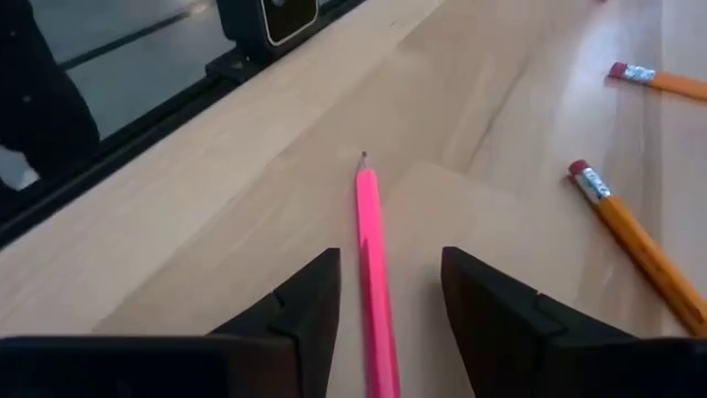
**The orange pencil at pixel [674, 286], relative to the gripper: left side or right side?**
My answer: right.

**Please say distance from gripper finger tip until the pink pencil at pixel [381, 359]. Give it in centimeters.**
My estimate: 2.8 centimeters.

